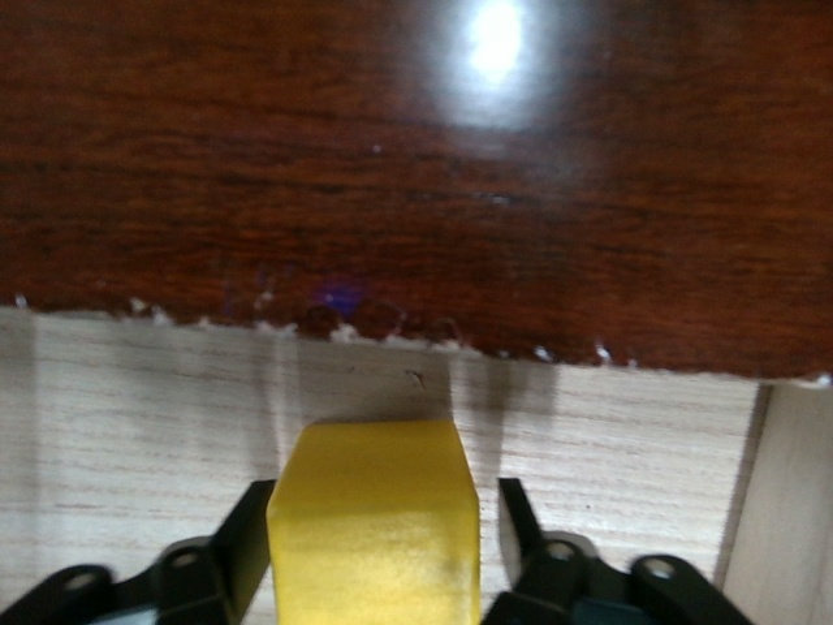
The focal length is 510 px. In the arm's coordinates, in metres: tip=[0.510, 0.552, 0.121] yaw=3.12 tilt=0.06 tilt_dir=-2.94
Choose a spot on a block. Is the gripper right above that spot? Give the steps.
Block: pixel (375, 514)
Spot straight below the gripper: (386, 497)
Gap right in the image ≈ -0.002 m
Gap up in the image ≈ 0.021 m (measured parallel to the ground, though from here the point appears below the landing spot)
Image right, in the arm's axes = (cos(yaw), sin(yaw)) = (cos(3.12), sin(3.12)) = (-1.000, 0.022)
Image up, in the arm's axes = (-sin(yaw), cos(yaw)) = (-0.022, -1.000)
Move = gap right · image right + gap up · image up = -0.002 · (-1.000, 0.022) + 0.021 · (-0.022, -1.000) = (0.002, -0.021) m
Target = tip + move = (0.510, 0.552) + (0.002, -0.021) = (0.512, 0.531) m
Distance to move = √(0.002² + (-0.021)²) = 0.021 m
Lined up (within 0.02 m)? 0.021 ≥ 0.02, so no
